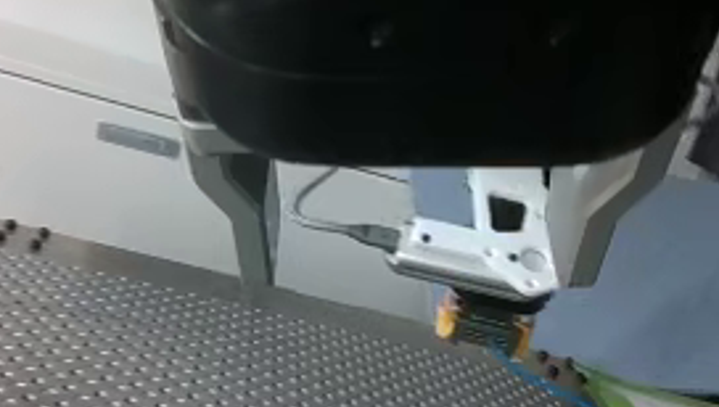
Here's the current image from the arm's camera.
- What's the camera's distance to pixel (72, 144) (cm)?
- 117.3 cm
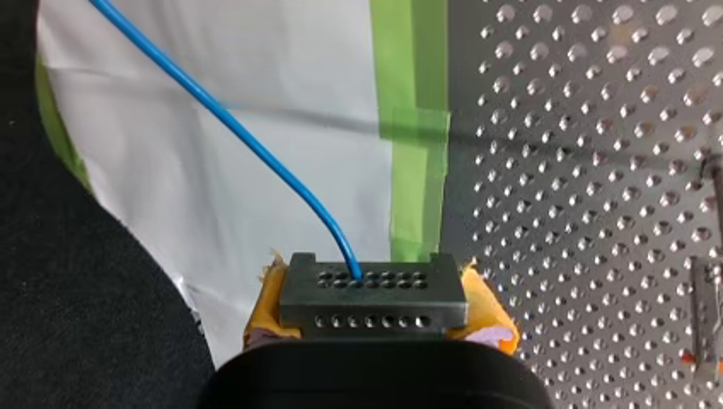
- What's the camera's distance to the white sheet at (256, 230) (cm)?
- 49.4 cm
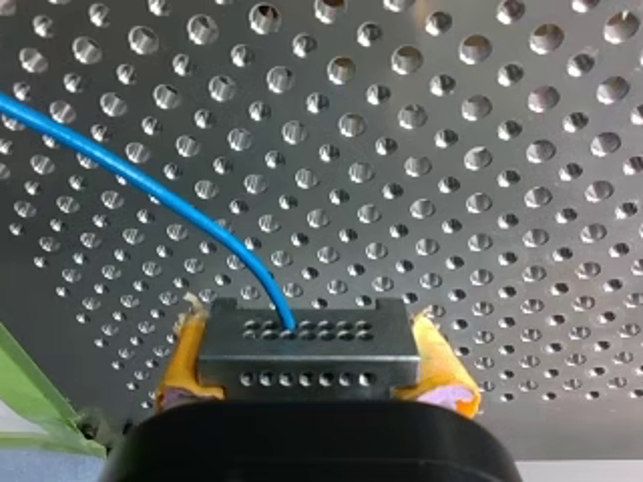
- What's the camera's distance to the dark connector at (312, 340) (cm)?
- 11.7 cm
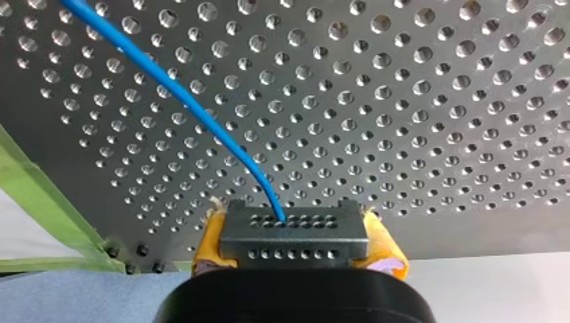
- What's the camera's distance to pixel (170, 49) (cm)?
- 21.1 cm
